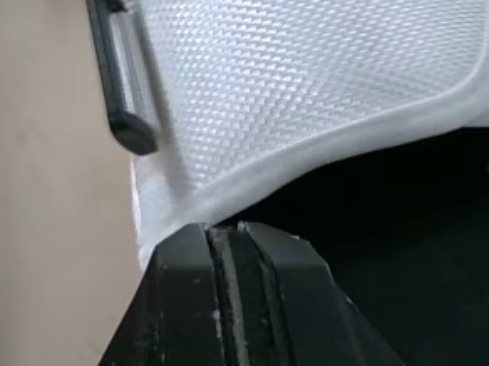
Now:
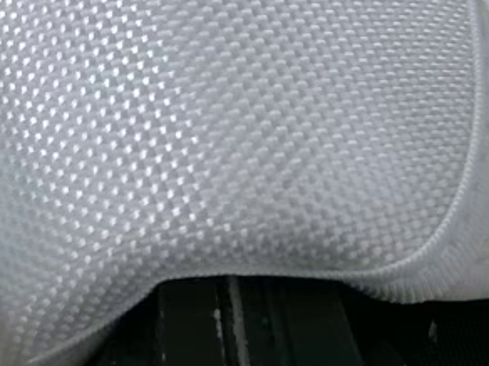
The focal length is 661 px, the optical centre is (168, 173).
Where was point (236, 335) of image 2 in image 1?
on the gripper
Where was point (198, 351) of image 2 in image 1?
on the gripper
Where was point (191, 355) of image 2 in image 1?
on the gripper
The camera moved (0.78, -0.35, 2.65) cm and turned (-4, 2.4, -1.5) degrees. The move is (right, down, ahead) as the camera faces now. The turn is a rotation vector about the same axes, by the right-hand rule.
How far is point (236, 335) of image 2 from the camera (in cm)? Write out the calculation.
Match in image 1: it moves with the camera, so can't triangulate
Depth by eye: about 6.1 cm
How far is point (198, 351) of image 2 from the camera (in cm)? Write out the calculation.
Match in image 1: it moves with the camera, so can't triangulate
Depth by eye: about 6.0 cm
